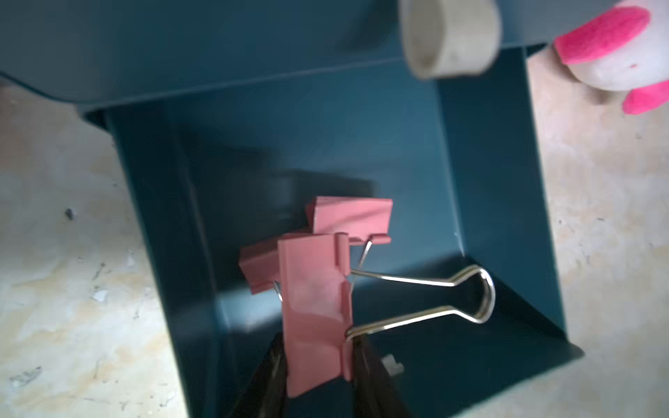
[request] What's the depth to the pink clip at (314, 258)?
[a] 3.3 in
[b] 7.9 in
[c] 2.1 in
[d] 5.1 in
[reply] [a] 3.3 in
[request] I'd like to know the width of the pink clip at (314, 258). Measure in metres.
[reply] 0.025 m
